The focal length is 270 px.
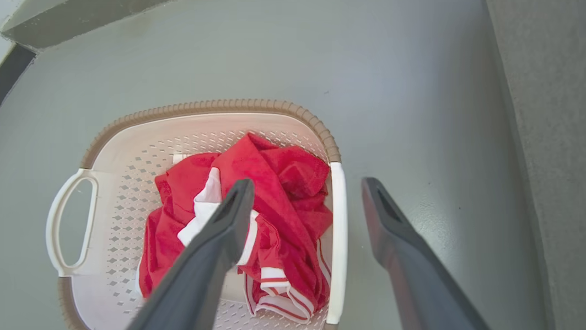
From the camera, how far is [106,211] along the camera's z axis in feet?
0.985

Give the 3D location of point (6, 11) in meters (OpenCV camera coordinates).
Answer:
(-0.715, -0.384, 0.626)

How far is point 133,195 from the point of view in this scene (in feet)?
1.078

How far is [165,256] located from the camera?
0.310 m

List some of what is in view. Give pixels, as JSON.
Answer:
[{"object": "handle bar", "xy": [337, 243]}]

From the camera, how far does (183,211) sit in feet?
1.018

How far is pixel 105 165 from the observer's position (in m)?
0.295

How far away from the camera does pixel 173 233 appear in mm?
317

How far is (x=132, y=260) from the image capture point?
0.323 meters

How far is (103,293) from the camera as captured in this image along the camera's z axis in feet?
0.914

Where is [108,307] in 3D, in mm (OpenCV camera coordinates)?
(-190, 147, 272)
